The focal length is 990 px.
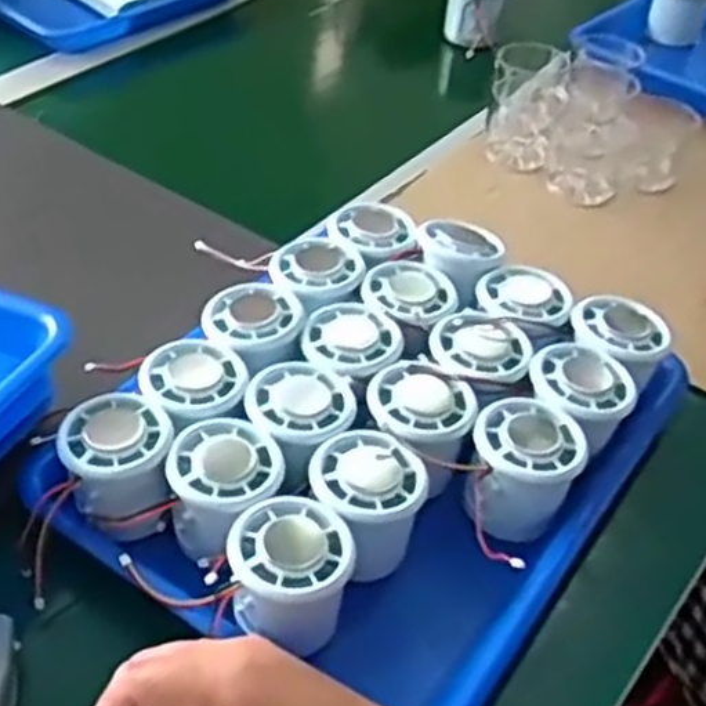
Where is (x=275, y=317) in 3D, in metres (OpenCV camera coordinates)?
(-0.045, -0.020, 0.559)

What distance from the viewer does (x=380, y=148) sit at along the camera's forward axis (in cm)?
208.9

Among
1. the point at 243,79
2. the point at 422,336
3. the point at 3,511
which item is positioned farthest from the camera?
the point at 243,79

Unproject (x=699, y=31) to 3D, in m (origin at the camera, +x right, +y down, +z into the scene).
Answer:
(0.341, -0.320, 1.031)

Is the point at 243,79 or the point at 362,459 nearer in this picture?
the point at 362,459

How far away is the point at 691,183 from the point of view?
832mm

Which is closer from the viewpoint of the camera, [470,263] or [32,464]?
[32,464]

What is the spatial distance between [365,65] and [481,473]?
1.693 meters

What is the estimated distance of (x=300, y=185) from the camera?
6.987ft

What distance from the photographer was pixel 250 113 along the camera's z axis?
2.030 m

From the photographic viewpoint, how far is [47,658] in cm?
46.3

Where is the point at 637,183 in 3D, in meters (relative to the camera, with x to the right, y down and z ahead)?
(0.223, -0.134, 0.814)

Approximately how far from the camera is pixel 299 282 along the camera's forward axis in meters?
0.590

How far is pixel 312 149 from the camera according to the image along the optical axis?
209.6 centimetres

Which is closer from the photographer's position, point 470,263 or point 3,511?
point 3,511

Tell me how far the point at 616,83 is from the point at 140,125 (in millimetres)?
1346

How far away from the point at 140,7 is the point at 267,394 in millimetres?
585

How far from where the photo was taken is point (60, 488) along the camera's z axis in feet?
1.565

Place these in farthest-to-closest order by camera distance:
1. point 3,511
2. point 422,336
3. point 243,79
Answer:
point 243,79, point 422,336, point 3,511

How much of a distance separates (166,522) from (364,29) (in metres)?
1.739

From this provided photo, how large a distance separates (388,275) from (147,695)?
0.315m

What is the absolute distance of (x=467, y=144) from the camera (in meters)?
0.841

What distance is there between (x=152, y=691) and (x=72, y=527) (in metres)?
0.141
